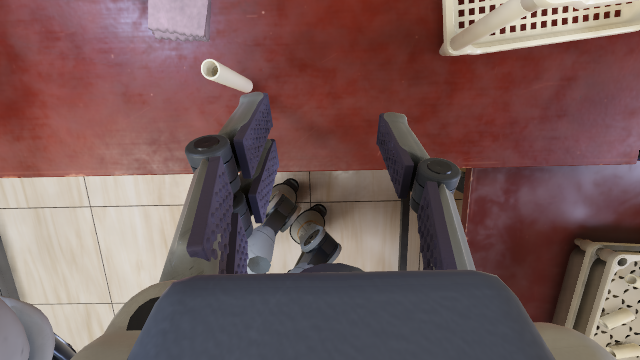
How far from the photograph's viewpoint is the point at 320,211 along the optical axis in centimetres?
116.1

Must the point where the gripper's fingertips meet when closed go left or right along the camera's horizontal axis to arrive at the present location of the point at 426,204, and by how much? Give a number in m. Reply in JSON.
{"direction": "right", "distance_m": 0.032}

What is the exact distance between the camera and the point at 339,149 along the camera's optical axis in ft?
1.287

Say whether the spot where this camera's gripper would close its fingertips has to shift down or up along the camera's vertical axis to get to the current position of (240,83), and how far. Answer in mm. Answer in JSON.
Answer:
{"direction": "up", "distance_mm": 97}

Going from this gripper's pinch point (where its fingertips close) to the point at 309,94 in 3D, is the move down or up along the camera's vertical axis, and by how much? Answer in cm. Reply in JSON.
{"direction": "up", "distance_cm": 10.4}

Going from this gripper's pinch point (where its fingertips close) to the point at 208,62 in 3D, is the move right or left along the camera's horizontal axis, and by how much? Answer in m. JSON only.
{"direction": "left", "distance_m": 0.108}

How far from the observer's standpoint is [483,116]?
379mm

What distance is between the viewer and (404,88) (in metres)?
0.373

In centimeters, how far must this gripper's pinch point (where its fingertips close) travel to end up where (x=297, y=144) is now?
26.5

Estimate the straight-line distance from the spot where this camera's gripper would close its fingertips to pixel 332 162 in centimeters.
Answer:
26.6

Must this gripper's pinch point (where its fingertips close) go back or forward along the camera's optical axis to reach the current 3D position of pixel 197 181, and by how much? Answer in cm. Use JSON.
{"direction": "back", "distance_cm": 5.6}

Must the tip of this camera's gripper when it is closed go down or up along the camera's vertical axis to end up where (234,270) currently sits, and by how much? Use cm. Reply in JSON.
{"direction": "down", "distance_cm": 4.5}

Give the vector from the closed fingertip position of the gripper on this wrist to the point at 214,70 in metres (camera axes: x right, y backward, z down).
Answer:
(-0.109, -0.136, -0.094)

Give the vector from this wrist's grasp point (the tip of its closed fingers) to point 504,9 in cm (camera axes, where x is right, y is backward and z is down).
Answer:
(15.3, -9.4, -12.8)

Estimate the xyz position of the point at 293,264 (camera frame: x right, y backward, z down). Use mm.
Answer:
(-126, -1261, 401)

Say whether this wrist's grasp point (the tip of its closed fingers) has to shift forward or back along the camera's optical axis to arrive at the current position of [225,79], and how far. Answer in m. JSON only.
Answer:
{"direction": "forward", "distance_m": 0.138}

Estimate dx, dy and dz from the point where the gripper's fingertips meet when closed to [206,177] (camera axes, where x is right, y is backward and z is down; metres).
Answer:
(-0.036, 0.054, 0.016)

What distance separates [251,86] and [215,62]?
11.1cm
